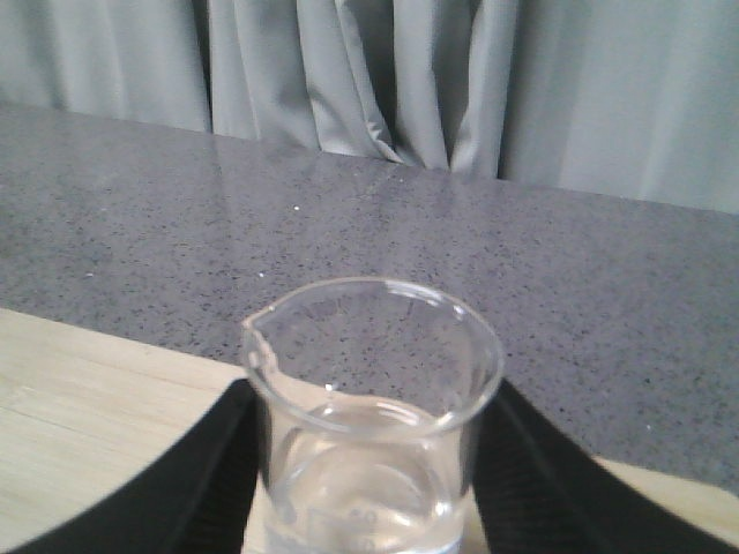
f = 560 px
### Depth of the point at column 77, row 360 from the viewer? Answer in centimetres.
21.7 centimetres

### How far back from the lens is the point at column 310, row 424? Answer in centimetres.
7.7 centimetres

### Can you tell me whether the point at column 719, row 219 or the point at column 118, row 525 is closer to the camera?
the point at column 118, row 525

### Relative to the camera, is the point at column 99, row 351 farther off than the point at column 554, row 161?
no

